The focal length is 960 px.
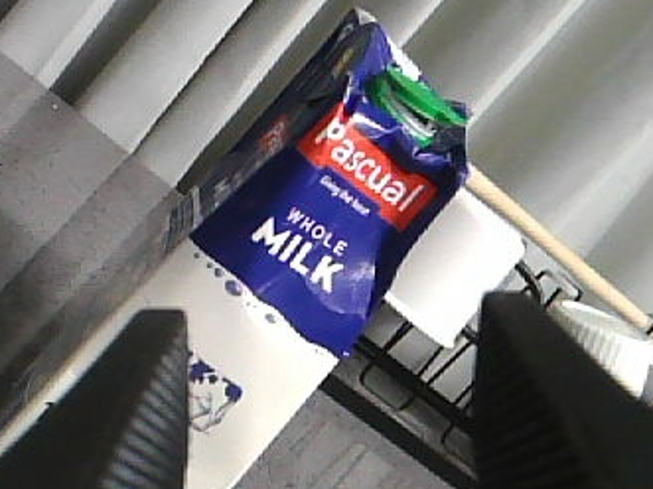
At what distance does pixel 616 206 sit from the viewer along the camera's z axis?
33.83 inches

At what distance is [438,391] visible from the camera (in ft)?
2.696

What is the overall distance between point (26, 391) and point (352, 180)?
5.25 inches

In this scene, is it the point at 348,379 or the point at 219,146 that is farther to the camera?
the point at 219,146

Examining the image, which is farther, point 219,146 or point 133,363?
point 219,146

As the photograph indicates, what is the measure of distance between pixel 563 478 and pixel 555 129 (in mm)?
772

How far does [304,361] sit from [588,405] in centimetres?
24.6

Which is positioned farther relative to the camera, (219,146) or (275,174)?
(219,146)

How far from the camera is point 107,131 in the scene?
0.776 metres

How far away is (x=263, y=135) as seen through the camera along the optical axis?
0.352 meters

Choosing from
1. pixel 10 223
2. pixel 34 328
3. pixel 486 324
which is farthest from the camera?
pixel 10 223

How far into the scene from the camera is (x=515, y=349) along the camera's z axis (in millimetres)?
103

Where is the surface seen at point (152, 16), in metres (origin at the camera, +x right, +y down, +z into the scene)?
(-0.140, -0.182, 0.765)

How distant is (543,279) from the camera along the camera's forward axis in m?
0.724

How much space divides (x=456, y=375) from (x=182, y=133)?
30.2 centimetres

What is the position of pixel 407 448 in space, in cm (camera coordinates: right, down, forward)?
(5.7, 14.1, 69.8)

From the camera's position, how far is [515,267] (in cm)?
66.7

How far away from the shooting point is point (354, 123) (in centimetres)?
31.2

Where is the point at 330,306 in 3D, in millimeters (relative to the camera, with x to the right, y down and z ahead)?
(1, 21, 331)

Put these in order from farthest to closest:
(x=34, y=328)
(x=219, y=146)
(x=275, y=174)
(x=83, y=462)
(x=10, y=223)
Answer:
(x=219, y=146) > (x=10, y=223) > (x=34, y=328) > (x=275, y=174) > (x=83, y=462)

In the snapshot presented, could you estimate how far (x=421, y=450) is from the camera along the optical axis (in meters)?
0.702

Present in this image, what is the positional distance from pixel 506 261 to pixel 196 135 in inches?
11.34

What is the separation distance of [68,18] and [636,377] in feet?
1.635
